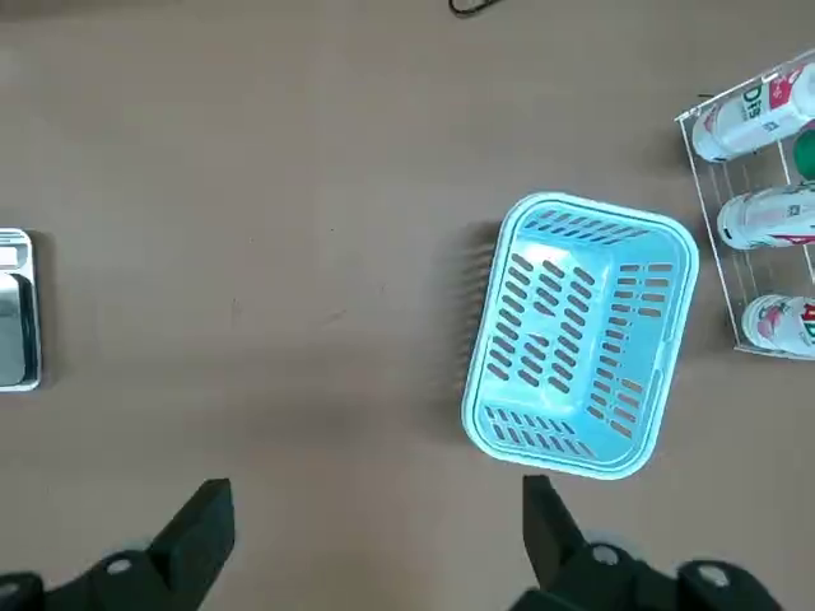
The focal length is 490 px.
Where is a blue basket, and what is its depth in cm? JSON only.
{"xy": [578, 334], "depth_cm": 63.9}
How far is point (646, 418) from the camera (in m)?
0.508
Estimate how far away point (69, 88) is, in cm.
61.3
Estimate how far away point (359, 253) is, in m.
0.629
